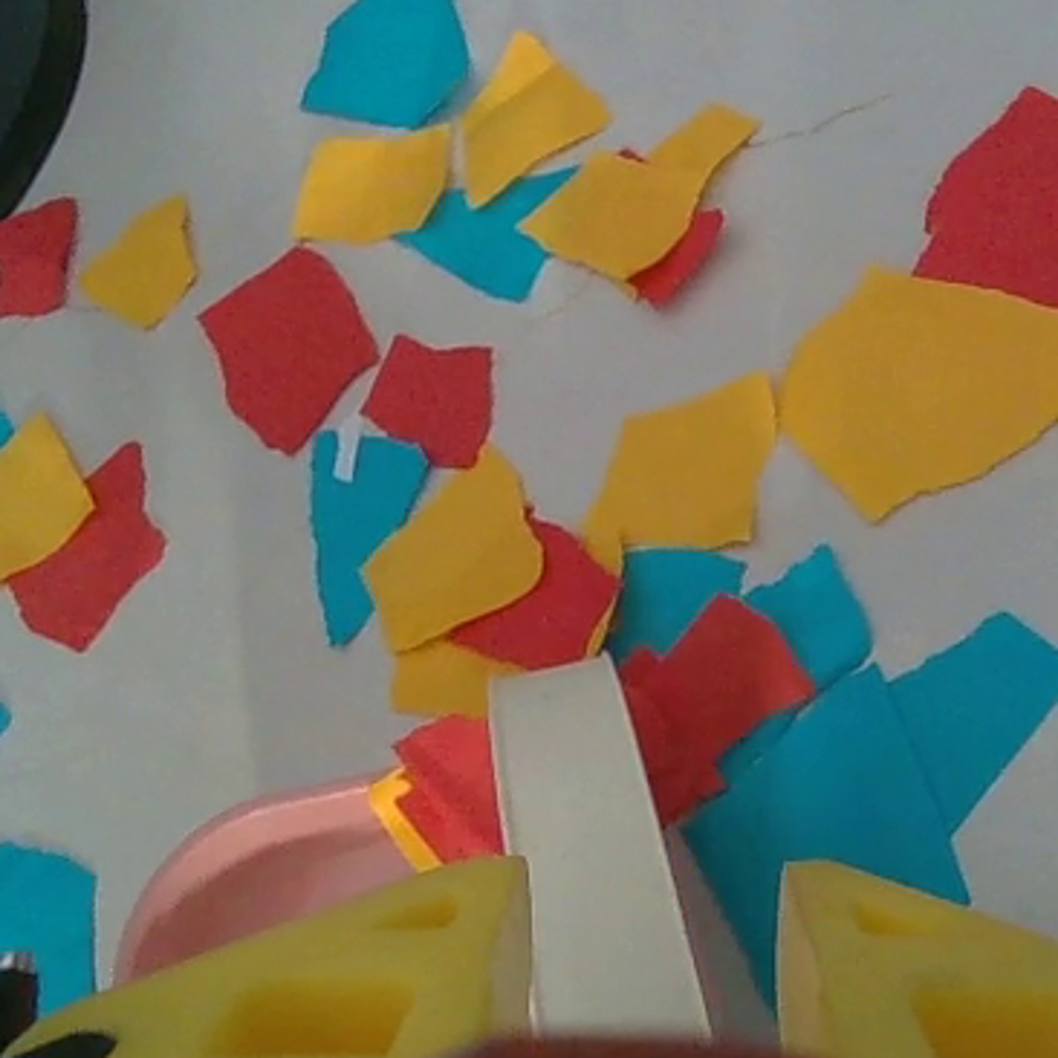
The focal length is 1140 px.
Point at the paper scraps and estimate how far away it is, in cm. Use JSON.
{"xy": [446, 550], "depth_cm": 31.5}
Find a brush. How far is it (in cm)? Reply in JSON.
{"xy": [591, 854], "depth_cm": 16.1}
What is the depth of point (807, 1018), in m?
0.079
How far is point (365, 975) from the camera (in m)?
0.072
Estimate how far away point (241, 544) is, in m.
0.339
